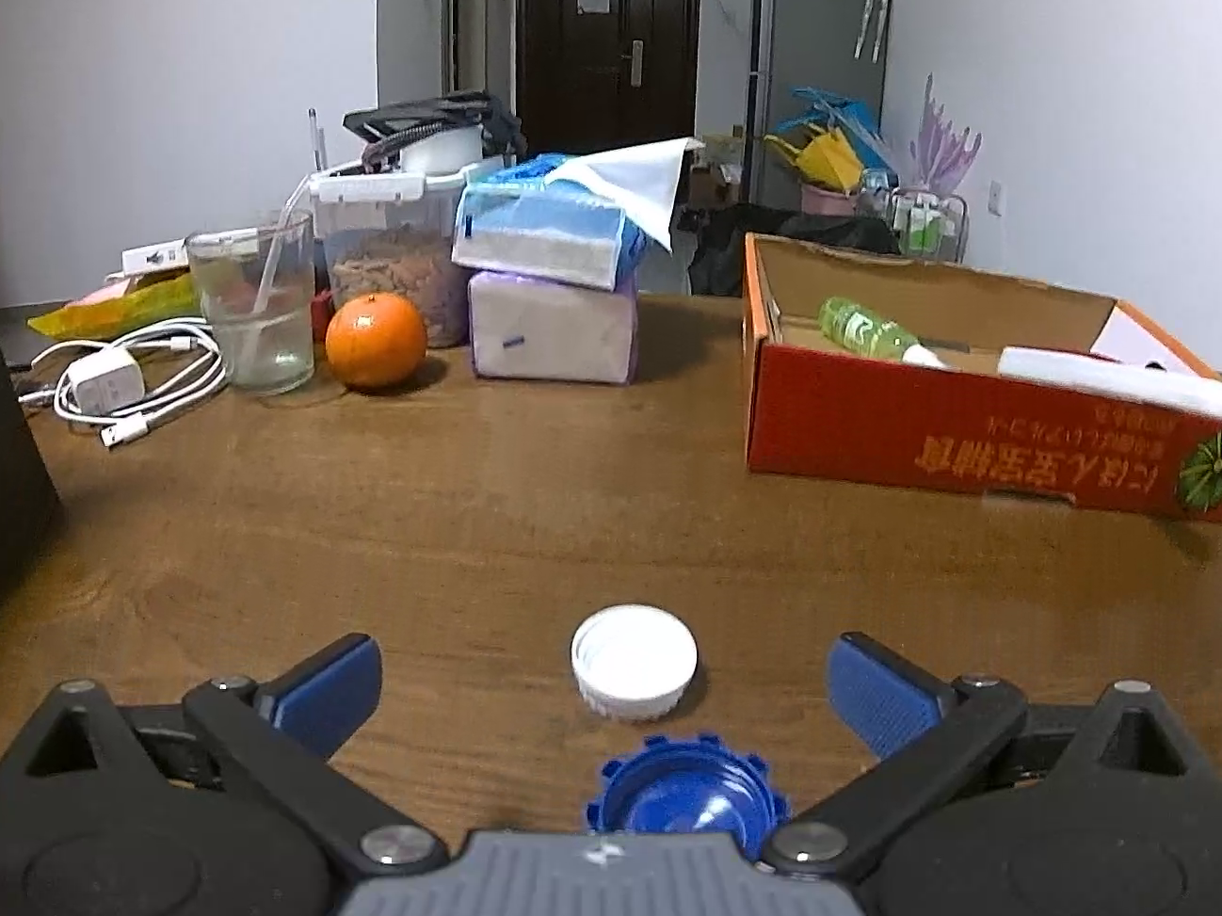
gripper opening for the white cap seen at column 635, row 663 = 0.041 metres
greater camera distance (the white cap seen at column 635, row 663, the blue cap seen at column 686, row 799) = the white cap
Distance (the white cap seen at column 635, row 663, the blue cap seen at column 686, row 799) = 0.050 metres
